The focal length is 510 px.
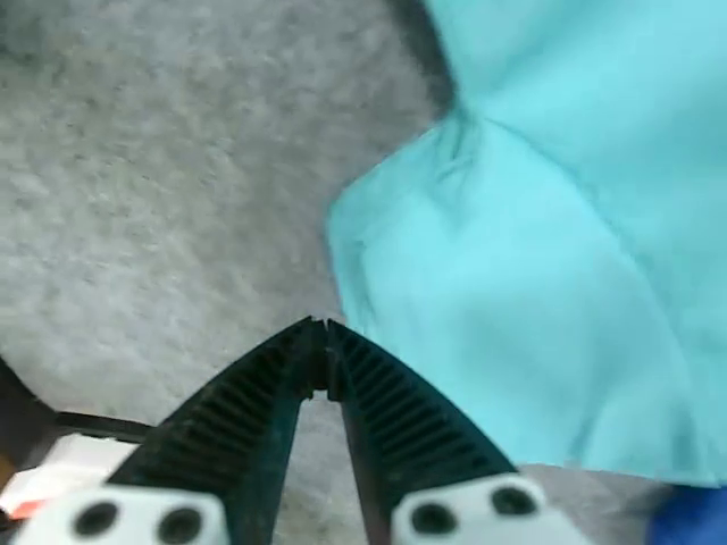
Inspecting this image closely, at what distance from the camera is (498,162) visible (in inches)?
5.33

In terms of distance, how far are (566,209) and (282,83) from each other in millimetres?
82

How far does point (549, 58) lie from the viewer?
0.403 feet

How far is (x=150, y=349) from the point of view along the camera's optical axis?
0.185 meters

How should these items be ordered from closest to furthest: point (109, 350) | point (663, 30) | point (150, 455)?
point (150, 455) < point (663, 30) < point (109, 350)

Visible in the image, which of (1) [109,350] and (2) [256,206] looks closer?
(2) [256,206]

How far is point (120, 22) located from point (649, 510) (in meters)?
0.251

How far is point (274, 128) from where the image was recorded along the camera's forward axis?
139mm

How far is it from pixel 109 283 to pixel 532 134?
5.43 inches

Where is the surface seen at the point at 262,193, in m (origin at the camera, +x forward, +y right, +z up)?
(0.149, -0.027, 0.021)

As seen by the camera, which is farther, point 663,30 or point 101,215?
point 101,215

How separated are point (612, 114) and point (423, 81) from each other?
0.155 ft

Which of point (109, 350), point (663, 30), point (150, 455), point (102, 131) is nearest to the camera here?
point (150, 455)

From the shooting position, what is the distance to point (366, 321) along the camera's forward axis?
0.161 metres

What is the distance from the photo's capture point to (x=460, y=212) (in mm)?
141

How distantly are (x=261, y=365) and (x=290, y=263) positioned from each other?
54 millimetres

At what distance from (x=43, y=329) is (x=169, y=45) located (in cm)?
11.5

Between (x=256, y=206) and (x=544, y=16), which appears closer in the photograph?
(x=544, y=16)

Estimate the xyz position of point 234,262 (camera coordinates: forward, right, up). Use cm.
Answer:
(16.2, -3.9, 0.1)

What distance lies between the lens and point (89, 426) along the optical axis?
0.682 feet

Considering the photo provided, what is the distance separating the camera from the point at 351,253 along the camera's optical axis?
0.156 meters

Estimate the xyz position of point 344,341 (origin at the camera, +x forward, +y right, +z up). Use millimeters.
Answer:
(123, -3, -18)

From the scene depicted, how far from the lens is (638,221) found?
0.462 feet
